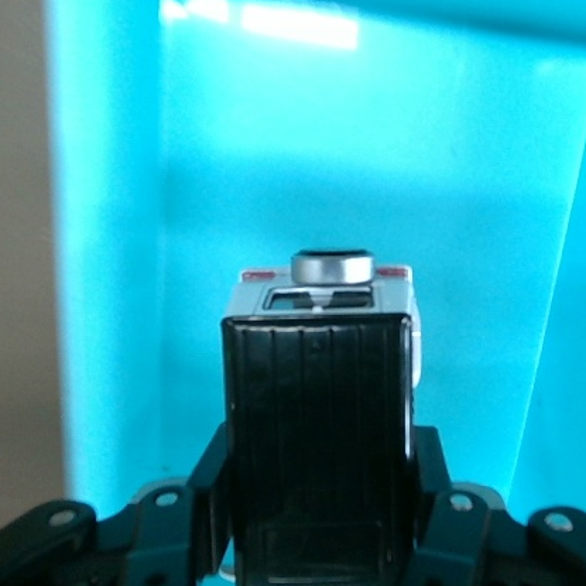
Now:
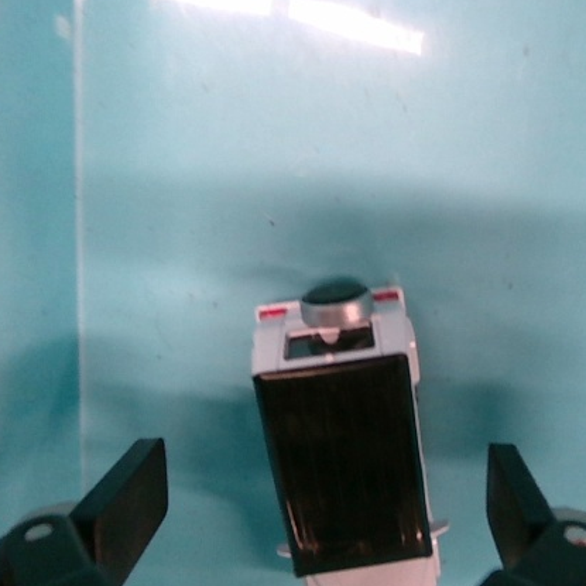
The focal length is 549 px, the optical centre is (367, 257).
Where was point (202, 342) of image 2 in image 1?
hidden
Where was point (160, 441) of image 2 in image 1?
on the gripper
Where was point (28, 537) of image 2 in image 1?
on the gripper
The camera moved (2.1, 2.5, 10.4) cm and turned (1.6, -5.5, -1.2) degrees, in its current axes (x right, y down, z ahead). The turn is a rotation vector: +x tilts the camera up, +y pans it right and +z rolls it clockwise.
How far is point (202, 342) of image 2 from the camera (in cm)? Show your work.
Match in image 1: hidden, so can't triangulate
Depth ≈ 20.1 cm
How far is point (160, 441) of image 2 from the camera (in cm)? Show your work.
Match in image 1: it moves with the camera, so can't triangulate
Depth ≈ 14.6 cm
